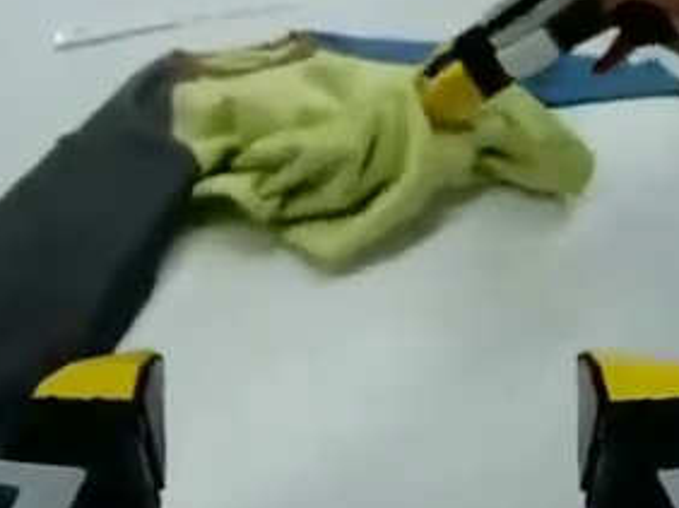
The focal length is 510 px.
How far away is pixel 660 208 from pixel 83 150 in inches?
15.41

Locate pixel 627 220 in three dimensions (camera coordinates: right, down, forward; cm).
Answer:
(18.8, -1.5, 29.9)

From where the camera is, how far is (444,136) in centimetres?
28.7

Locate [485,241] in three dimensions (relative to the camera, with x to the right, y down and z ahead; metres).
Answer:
(0.080, -0.005, 0.276)

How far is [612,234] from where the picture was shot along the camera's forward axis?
11.31 inches

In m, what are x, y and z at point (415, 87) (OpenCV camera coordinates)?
(0.045, -0.098, 0.289)

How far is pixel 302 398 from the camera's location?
200 millimetres

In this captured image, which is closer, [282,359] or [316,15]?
[282,359]

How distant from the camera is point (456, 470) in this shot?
181 millimetres

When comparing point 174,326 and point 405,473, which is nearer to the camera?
point 405,473

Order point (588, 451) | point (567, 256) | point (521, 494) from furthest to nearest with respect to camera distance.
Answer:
1. point (567, 256)
2. point (521, 494)
3. point (588, 451)

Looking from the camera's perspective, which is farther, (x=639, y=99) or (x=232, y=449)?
(x=639, y=99)

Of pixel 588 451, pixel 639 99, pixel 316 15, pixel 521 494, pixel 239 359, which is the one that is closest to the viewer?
pixel 588 451

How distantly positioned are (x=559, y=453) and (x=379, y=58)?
365 millimetres

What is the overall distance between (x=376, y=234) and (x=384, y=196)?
20 millimetres

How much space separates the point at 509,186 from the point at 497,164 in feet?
0.064

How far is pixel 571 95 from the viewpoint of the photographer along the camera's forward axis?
1.395ft

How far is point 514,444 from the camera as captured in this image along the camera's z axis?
189 mm

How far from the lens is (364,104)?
281mm

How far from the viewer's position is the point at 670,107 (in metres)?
0.449

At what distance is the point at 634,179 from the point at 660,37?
0.399 ft

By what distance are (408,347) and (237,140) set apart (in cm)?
14.4

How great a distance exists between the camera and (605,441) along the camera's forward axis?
3.16 inches
